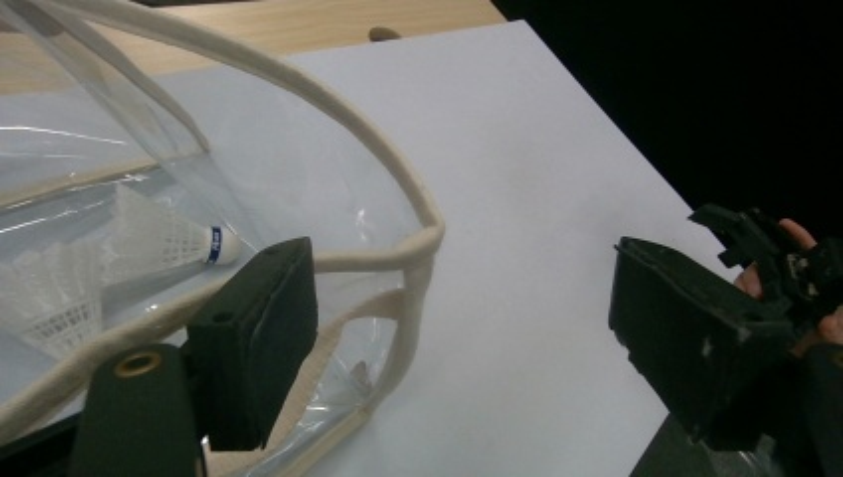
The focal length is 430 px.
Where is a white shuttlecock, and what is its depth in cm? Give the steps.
Position in the image: (156, 243)
Edges: (113, 233), (235, 258)
Size in the image = √((235 - 113)² + (258 - 233)²) = 125 px
Physical size ≈ 8.1 cm
Depth = focal length × physical size / size in the image = 430 × 8.1 / 125 = 27.9 cm
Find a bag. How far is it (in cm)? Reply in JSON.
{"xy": [235, 142], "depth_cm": 35.8}
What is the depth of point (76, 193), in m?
0.288
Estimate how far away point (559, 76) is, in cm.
62.4
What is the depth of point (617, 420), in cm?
38.0
